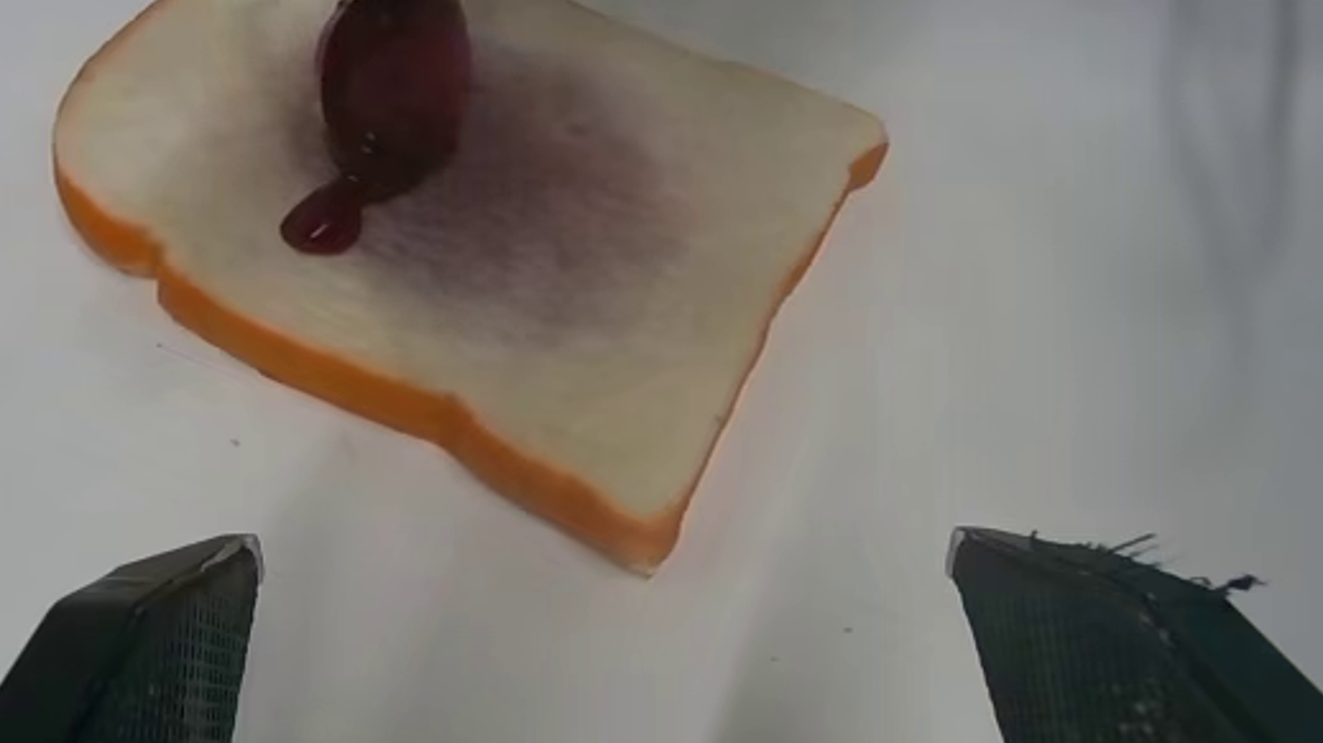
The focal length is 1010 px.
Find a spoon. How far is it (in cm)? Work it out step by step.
Pixel: (394, 49)
Edges: (320, 45), (471, 75)
Size in pixels = sqrt((471 - 320)**2 + (75 - 45)**2) = 154 px
True size ~ 2.6 cm
Distance = focal length * true size / size in pixels = 1010 * 2.6 / 154 = 17.1 cm
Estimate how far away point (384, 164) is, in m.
0.173
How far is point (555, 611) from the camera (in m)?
0.149
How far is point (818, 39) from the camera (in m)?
0.220
